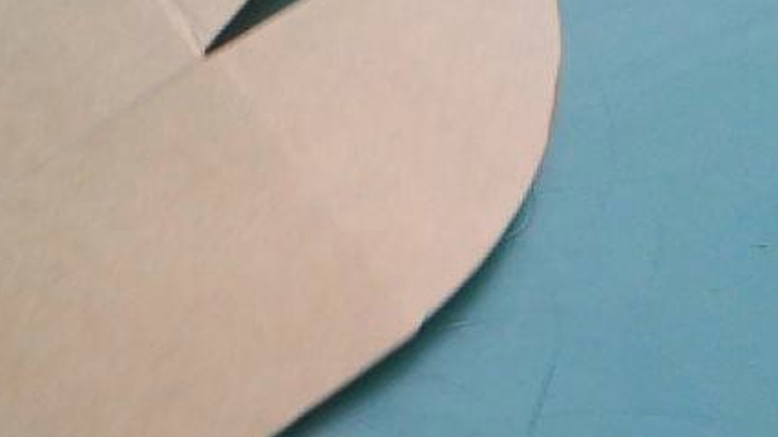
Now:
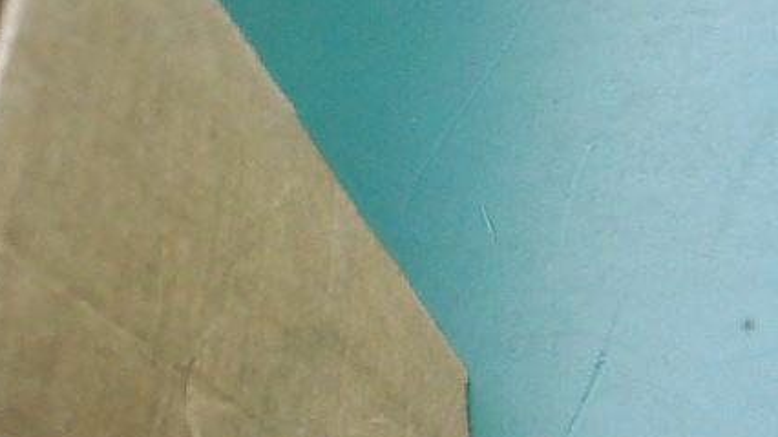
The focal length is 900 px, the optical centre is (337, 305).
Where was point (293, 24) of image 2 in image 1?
out of view
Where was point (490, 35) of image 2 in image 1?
out of view
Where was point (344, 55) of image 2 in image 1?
out of view
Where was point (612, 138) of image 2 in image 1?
out of view
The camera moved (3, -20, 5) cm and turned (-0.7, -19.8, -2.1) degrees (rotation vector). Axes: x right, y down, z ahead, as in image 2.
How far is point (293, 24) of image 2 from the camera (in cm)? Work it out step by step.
In image 1: out of view, so can't triangulate
Depth by eye ≈ 32.0 cm
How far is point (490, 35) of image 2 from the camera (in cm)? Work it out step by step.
In image 1: out of view, so can't triangulate
Depth by eye ≈ 29.1 cm
